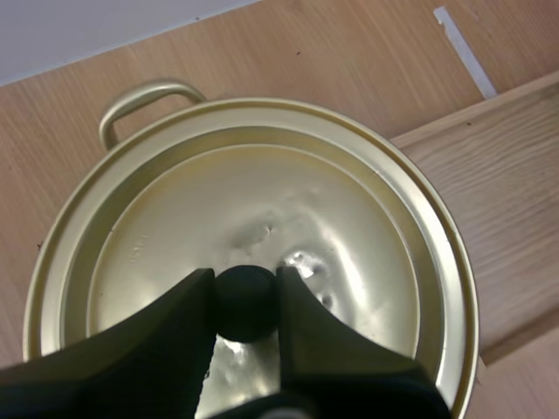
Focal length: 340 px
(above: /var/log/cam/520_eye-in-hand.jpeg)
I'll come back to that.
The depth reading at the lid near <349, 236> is 15 cm.
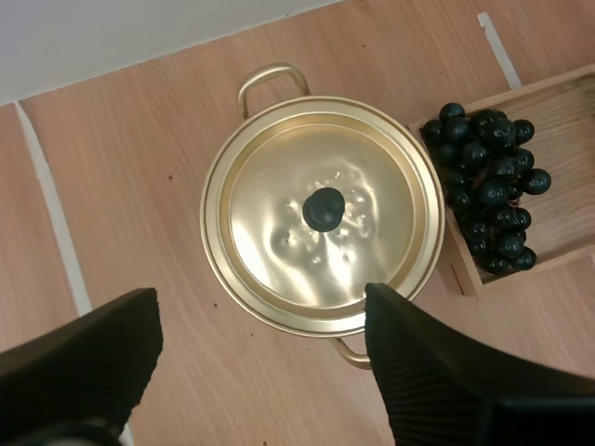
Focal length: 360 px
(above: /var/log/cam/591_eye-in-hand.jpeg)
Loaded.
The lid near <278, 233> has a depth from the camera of 25 cm.
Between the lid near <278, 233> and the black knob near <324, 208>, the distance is 4 cm.
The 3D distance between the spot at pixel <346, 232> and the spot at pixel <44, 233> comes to 27 cm.
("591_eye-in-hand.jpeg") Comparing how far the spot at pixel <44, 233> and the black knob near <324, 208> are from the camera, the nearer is the black knob near <324, 208>.
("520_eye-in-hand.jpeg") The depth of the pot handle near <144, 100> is 15 cm.
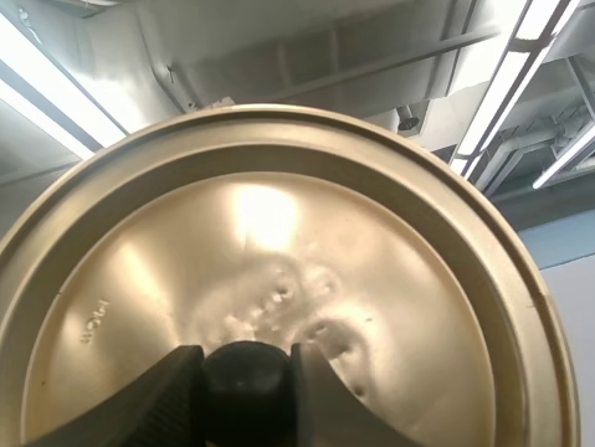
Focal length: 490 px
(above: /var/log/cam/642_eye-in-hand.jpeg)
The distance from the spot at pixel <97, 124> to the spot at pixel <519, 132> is 434 cm.
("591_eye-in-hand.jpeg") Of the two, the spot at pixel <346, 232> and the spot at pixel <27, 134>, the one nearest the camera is the spot at pixel <346, 232>.
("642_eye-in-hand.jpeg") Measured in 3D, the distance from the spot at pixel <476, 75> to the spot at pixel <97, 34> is 193 cm.
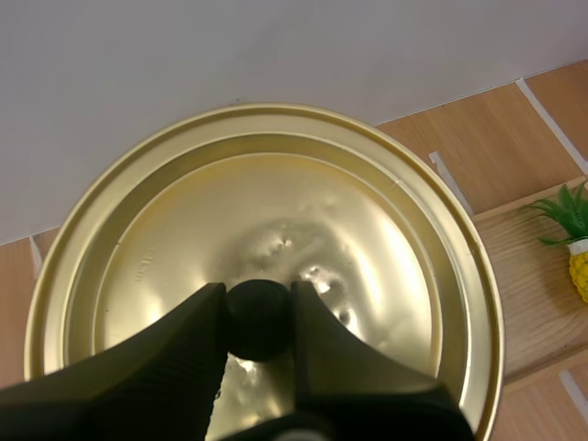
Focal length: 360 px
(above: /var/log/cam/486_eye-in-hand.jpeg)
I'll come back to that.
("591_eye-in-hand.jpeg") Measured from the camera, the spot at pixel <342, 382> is 31 cm away.
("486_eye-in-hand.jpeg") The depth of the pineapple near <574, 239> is 35 cm.
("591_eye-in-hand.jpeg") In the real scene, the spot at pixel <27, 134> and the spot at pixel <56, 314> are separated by 17 cm, point to point.
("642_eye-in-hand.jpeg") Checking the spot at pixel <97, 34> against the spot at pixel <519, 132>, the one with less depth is the spot at pixel <97, 34>.
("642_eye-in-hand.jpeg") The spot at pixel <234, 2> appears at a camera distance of 201 cm.
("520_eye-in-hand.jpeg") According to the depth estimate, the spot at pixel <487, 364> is 21 cm from the camera.
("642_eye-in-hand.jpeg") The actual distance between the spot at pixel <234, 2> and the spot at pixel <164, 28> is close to 32 cm.
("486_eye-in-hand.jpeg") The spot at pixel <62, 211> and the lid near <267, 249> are 32 cm apart.
